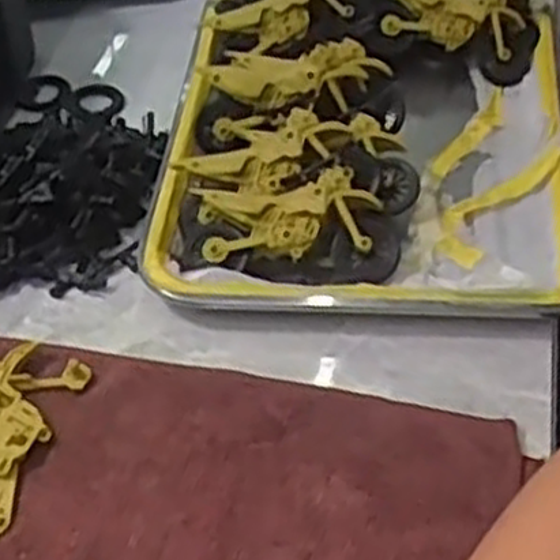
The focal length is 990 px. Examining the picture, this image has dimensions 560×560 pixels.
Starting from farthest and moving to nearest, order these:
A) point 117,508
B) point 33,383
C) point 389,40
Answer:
1. point 389,40
2. point 33,383
3. point 117,508

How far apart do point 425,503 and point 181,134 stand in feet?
0.949

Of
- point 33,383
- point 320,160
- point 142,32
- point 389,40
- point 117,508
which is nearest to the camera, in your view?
point 117,508

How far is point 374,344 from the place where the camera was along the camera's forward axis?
0.537 meters

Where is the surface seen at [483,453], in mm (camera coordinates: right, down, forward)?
(99, 84, 477)

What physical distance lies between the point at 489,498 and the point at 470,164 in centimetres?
25.5

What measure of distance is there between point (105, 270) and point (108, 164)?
0.225ft

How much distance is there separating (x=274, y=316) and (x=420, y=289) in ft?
0.265

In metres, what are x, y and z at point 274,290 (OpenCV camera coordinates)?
(-0.002, 0.006, 0.541)

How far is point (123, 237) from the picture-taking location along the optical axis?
0.607 m

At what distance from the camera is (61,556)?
0.449 meters

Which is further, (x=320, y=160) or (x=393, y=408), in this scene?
(x=320, y=160)

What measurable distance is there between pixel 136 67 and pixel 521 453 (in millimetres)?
424

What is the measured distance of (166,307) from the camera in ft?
1.829

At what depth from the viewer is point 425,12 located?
693mm

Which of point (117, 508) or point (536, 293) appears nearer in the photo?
point (117, 508)

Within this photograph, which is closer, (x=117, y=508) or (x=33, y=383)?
(x=117, y=508)

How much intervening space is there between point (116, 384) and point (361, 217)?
0.163 m

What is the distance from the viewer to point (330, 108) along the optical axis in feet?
2.042

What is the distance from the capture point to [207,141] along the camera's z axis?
0.644 meters

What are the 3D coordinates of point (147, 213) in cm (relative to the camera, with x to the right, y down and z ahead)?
(-7.9, -4.1, 60.9)

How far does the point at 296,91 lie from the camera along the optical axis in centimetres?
62.3

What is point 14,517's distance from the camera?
18.18 inches
